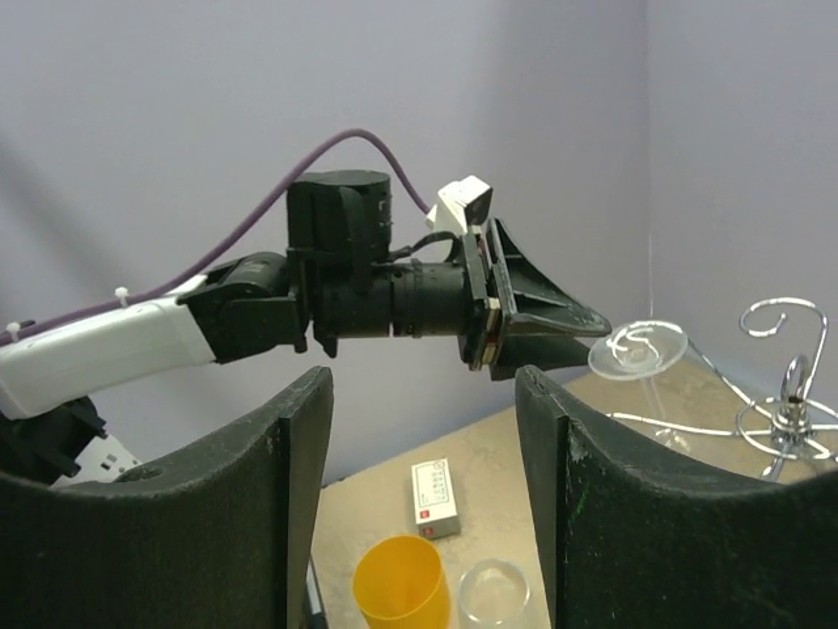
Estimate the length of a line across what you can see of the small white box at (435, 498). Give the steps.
Real size ~ 5.5 cm
Edges: (414, 503), (454, 495)
Size in pixels = sqrt((454 - 414)**2 + (503 - 495)**2) = 41 px
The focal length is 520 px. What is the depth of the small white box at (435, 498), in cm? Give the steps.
Distance from the camera = focal length * real size / size in pixels = 520 * 5.5 / 41 = 69.8 cm
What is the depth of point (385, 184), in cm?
33.5
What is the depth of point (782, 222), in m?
0.698
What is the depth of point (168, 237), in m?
0.673
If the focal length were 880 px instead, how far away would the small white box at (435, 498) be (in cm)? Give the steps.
Distance from the camera = focal length * real size / size in pixels = 880 * 5.5 / 41 = 118.0 cm
